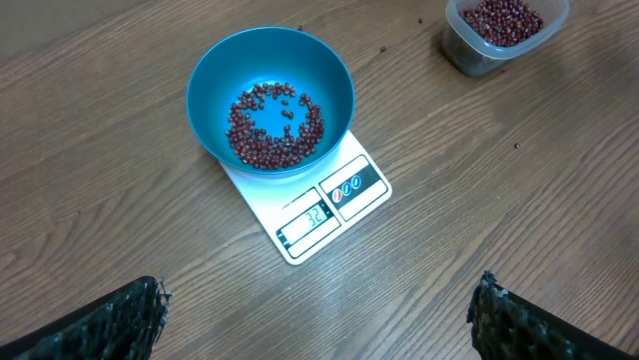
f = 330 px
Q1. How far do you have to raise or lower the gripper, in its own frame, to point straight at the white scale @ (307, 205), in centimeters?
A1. down by 11.8

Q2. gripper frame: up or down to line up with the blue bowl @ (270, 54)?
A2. up

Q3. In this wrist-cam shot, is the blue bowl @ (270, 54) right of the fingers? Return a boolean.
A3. False

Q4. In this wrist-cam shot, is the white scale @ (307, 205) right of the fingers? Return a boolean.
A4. False

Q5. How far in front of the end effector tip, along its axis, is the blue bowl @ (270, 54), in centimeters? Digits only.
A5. 32.5

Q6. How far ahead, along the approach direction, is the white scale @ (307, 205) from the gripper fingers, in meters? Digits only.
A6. 0.253

